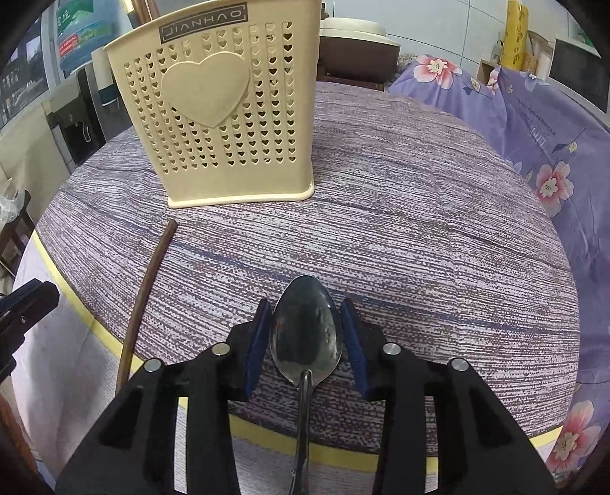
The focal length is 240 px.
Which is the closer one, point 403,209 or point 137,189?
point 403,209

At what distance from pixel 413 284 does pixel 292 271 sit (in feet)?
0.25

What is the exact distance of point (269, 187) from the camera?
17.8cm

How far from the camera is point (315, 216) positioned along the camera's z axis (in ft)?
0.57

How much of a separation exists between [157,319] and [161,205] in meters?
0.11

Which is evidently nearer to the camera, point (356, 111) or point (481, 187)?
point (481, 187)

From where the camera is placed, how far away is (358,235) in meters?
0.16

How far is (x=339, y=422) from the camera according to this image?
0.09 meters

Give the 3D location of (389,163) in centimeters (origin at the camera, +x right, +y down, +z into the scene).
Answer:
(8.7, -8.6, 22.2)

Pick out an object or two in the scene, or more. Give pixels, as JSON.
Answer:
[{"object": "floral purple sheet", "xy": [533, 125]}]

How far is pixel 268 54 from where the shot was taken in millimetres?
95

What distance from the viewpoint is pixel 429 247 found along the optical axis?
154mm

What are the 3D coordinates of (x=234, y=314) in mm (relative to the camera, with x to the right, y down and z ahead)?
(-41, 40, 127)

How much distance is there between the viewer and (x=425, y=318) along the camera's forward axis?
12.3cm

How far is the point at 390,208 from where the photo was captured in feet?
0.58

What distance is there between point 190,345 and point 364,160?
8.67 inches

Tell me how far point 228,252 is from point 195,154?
0.08 metres
